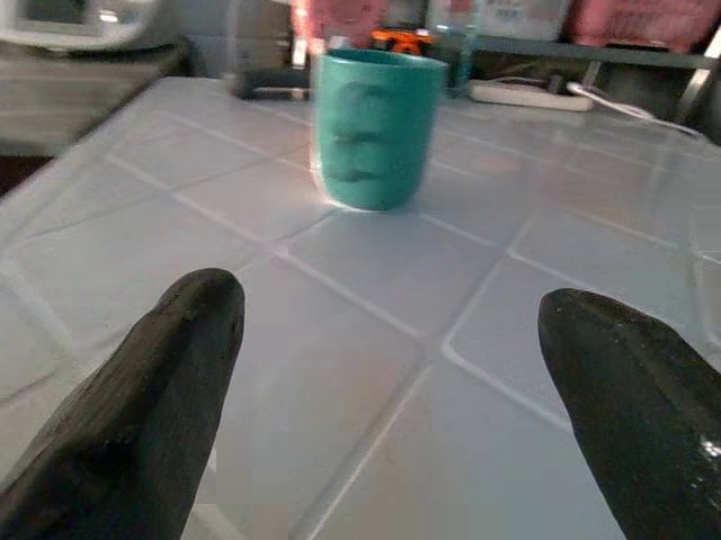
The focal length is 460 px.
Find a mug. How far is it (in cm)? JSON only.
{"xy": [368, 129], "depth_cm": 25.4}
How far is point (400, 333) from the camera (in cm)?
20.1
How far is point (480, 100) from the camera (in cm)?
68.1
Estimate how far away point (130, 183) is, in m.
0.316
